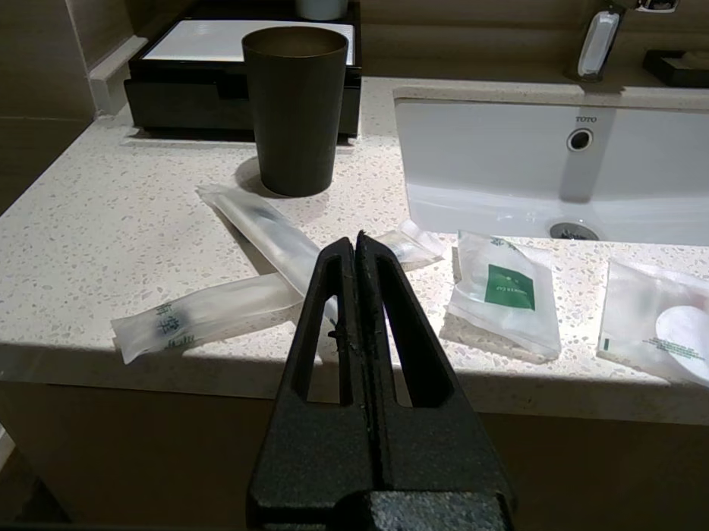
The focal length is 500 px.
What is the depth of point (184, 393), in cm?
30.3
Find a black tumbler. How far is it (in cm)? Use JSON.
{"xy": [298, 88], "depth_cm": 33.1}
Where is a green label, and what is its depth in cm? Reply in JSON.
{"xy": [511, 285], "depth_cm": 29.0}
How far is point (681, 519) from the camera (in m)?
0.39
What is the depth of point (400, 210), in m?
0.39
